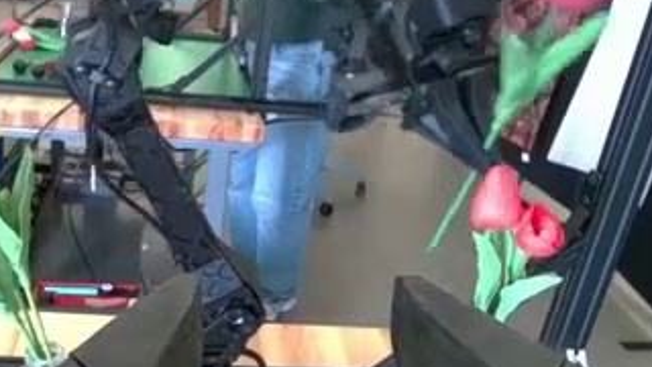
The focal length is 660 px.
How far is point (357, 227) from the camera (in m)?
3.205
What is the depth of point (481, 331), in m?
0.083
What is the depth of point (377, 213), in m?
3.384
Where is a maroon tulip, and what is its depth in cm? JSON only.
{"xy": [496, 200], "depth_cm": 48.7}
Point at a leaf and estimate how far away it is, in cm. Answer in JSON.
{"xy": [536, 284], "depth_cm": 53.2}
